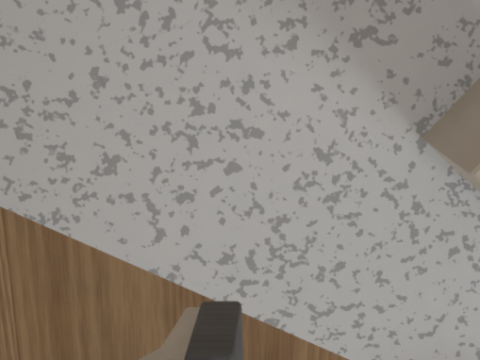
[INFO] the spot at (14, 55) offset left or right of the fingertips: 5.6 inches to the left
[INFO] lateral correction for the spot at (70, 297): left
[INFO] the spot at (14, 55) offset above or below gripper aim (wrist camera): 2.0 inches up
